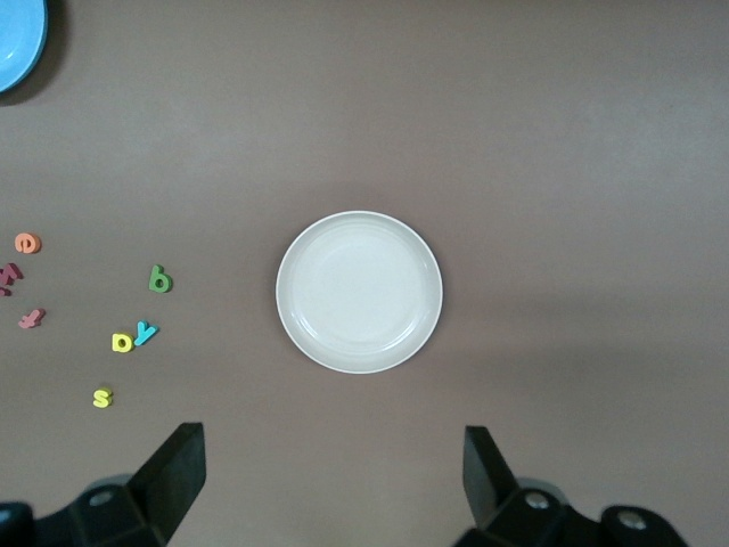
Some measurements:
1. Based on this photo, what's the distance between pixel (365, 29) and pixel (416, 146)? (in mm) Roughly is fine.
144 mm
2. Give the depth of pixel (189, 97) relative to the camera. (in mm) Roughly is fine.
518 mm
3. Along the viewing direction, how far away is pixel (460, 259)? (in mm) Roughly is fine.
541 mm
